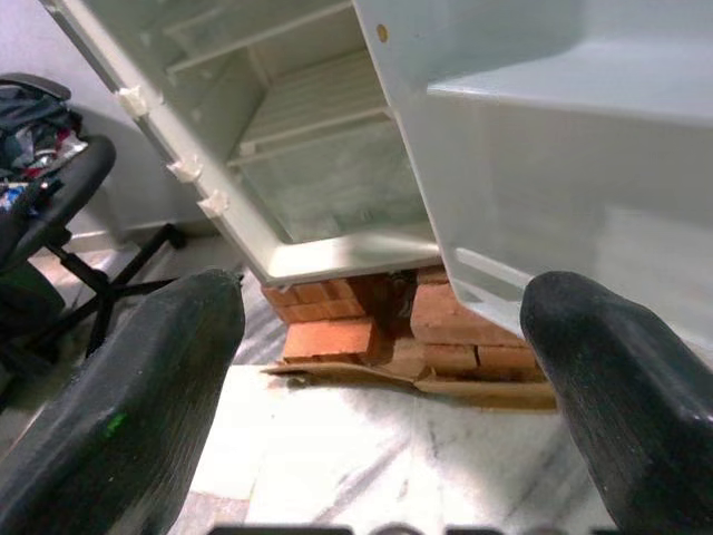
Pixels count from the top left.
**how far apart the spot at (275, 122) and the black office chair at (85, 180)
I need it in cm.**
Around 59.3 cm

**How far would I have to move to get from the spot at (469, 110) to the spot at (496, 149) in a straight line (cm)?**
Around 4.4 cm

